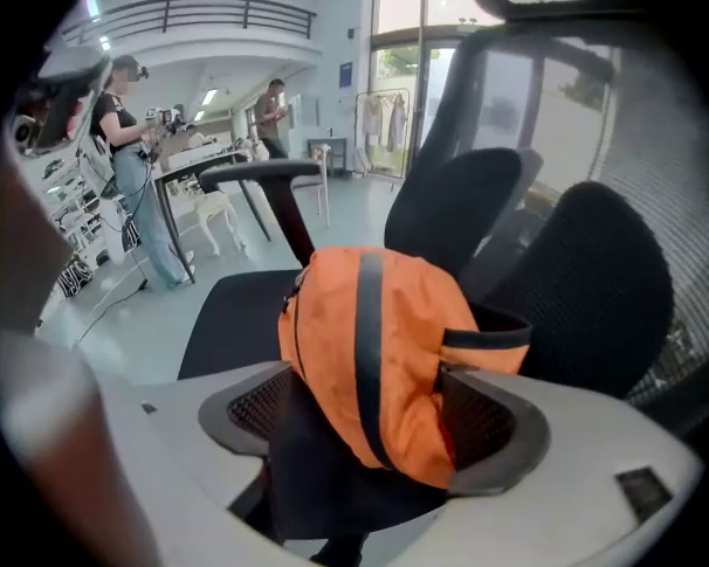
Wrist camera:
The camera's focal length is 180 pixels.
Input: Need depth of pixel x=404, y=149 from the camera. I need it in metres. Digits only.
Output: 2.426
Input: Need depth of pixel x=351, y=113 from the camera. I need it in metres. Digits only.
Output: 2.342
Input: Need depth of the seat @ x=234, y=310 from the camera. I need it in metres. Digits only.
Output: 0.327
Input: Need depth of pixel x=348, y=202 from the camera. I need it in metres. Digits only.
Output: 2.063
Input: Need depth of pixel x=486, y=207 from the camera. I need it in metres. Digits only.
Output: 0.155
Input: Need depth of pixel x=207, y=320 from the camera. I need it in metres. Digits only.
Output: 0.309
